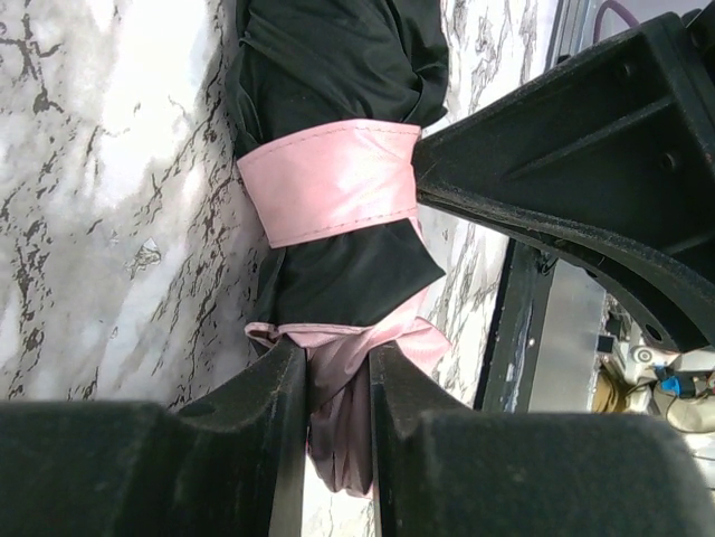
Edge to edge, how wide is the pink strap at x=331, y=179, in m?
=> roughly 0.029 m
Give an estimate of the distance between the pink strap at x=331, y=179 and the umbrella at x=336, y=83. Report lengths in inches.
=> roughly 1.2 in
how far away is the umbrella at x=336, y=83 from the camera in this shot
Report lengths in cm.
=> roughly 12.7 cm
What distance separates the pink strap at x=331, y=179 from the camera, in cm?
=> roughly 12.2 cm
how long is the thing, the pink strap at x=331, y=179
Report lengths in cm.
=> roughly 4.9 cm
